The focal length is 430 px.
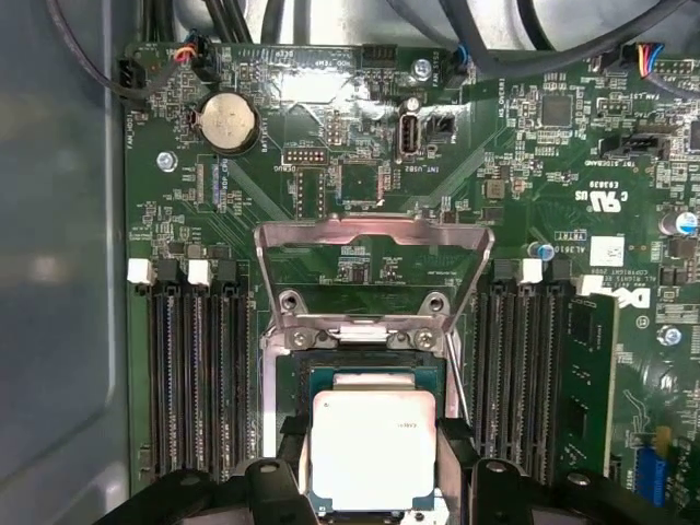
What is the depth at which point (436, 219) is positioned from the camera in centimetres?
16.8

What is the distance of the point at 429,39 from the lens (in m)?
0.175

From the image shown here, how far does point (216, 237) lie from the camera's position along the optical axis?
16.7 centimetres

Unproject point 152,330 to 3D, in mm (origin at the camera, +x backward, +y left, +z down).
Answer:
(-166, 76, 24)

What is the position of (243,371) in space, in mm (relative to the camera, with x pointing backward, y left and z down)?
(-169, 42, 40)

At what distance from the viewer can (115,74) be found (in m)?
0.156

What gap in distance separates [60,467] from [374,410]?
3.96 inches

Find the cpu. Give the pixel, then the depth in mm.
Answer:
[374,432], 143 mm

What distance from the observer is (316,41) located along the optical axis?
17.7 cm

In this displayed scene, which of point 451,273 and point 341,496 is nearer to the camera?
point 341,496

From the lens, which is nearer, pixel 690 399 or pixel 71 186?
pixel 71 186

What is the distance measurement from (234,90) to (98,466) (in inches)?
5.81

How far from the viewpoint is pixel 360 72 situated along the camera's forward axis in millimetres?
164

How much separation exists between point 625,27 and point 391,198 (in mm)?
103

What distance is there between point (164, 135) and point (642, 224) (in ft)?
0.622

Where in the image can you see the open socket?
(287, 377)

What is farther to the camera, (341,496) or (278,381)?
(278,381)

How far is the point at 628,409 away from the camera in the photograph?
174 millimetres

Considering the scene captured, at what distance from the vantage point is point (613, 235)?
6.67 inches
